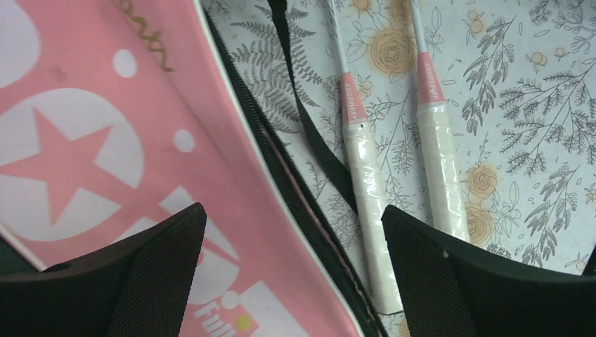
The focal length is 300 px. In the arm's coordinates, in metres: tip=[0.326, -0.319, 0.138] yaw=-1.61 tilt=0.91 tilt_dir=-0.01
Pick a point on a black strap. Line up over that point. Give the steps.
Black strap: at (336, 171)
Where the gripper would land: (297, 205)
Offset right in the image ≈ 0.032 m
Offset up in the image ≈ 0.023 m
Image right, in the arm's axes = (cos(yaw), sin(yaw)) = (cos(-1.61), sin(-1.61)) = (-0.039, -0.999)
Image up, in the arm's axes = (-sin(yaw), cos(yaw)) = (0.999, -0.039)
Move = offset right * image right + offset up * image up = 0.032 * (-0.039, -0.999) + 0.023 * (0.999, -0.039) = (0.022, -0.033) m
New position = tip + move = (0.326, -0.319) + (0.022, -0.033) = (0.348, -0.352) m
Length of the move = sqrt(0.022^2 + (-0.033)^2) = 0.040 m
Lined up to begin with (within 0.02 m)? 0.040 >= 0.02, so no
